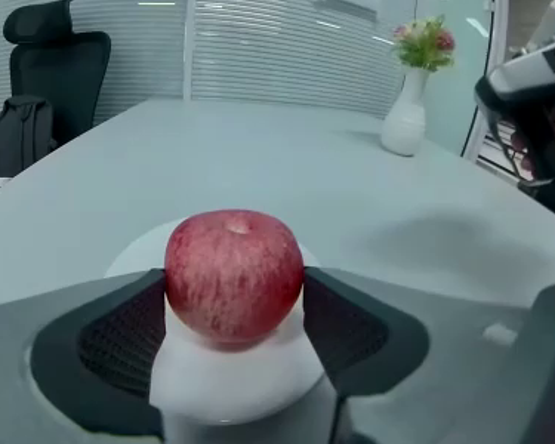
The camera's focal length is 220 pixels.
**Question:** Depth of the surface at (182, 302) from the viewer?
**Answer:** Somewhere near 9.0 cm.

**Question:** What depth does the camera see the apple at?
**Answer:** Depth: 8.8 cm.

